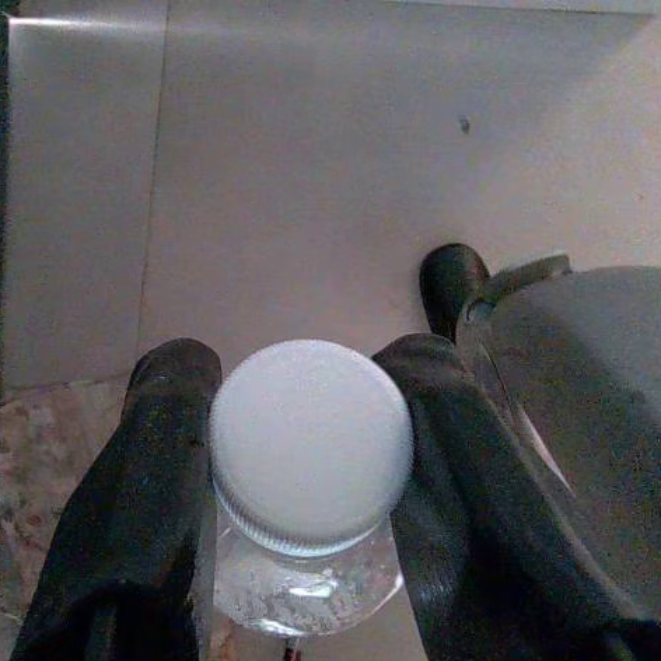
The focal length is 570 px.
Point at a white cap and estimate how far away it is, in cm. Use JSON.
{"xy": [311, 426], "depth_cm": 7.7}
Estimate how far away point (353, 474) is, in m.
0.075
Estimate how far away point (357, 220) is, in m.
0.645
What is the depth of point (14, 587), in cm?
85.9
